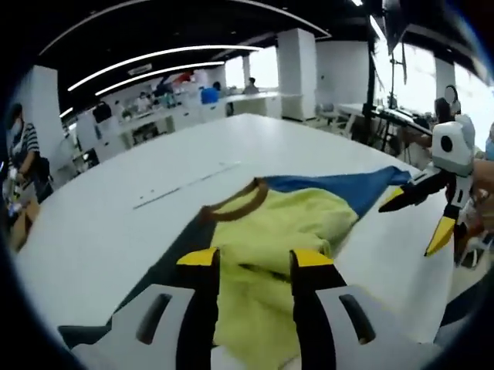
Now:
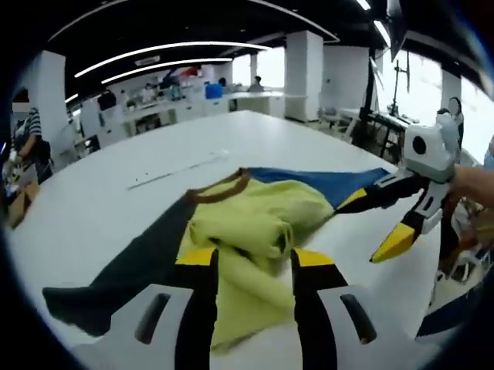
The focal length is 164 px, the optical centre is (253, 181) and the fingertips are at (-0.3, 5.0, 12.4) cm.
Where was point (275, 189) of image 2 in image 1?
[297, 199]
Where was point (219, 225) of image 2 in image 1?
[247, 248]
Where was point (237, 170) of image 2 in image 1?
[252, 181]
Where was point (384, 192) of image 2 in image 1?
[417, 189]
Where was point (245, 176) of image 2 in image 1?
[262, 186]
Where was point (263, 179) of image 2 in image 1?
[281, 188]
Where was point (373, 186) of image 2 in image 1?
[408, 184]
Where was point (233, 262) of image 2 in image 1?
[271, 286]
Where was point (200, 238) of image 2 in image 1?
[230, 266]
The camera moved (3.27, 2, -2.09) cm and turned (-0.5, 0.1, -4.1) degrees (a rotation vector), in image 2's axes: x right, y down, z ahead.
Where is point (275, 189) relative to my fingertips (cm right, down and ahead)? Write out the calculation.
Match in image 1: (297, 199)
Lens distortion: small
With the camera's turn undone = (297, 199) rotated by (0.5, -0.1, 4.1) degrees = (295, 201)
Shift in x = 295 − 275 = 20 px
Pixels from centre = 295 − 253 = 42 px
Depth = (focal length × move right − pixels from centre × move ahead) ÷ shift = (164 × 3.27 − 42 × (-2.09)) ÷ 20 = (536.28 − (-87.78)) ÷ 20 = 624.06 ÷ 20 = 31.2 cm
Right of the camera = (x − centre x) × depth ÷ focal length = (275 − 253) × 31.2 ÷ 164 = 4.2 cm
Down from the camera = (y − centre y) × depth ÷ focal length = (189 − 181) × 31.2 ÷ 164 = 1.5 cm
From the fingertips = (right, down, depth) − fingertips = (4.2, 1.5, 31.2) − (-0.3, 5.0, 12.4) = (4.5, -3.5, 18.8) cm
Between the fingers? no
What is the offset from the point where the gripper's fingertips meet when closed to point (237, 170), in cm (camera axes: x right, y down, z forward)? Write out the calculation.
Match in image 1: (252, 181)
Lens distortion: small
With the camera's turn undone = (252, 181) rotated by (0.5, -0.1, 4.1) degrees = (252, 179)
Shift in x = 252 − 237 = 15 px
Pixels from centre = 252 − 253 = -1 px
Depth = (focal length × move right − pixels from centre × move ahead) ÷ shift = (164 × 3.27 − (-1) × (-2.09)) ÷ 15 = (536.28 − 2.09) ÷ 15 = 534.19 ÷ 15 = 35.6 cm
Right of the camera = (x − centre x) × depth ÷ focal length = (237 − 253) × 35.6 ÷ 164 = -3.5 cm
Down from the camera = (y − centre y) × depth ÷ focal length = (170 − 181) × 35.6 ÷ 164 = -2.4 cm
From the fingertips = (right, down, depth) − fingertips = (-3.5, -2.4, 35.6) − (-0.3, 5.0, 12.4) = (-3.2, -7.4, 23.2) cm
Between the fingers? no
